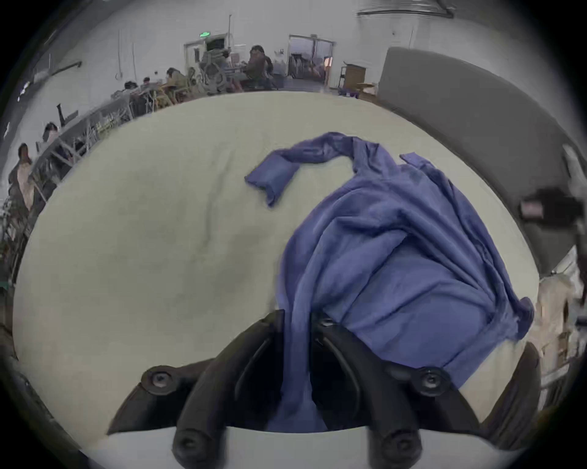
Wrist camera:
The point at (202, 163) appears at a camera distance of 27 cm.
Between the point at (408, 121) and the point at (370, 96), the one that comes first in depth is the point at (408, 121).
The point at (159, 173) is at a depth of 25 cm.
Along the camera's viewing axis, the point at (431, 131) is 62 cm out.
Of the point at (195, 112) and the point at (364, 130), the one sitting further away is the point at (195, 112).
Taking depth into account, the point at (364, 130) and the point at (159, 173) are 54 cm apart.
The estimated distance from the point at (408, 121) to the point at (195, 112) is 111 cm.
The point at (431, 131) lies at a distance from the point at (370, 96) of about 379 cm.
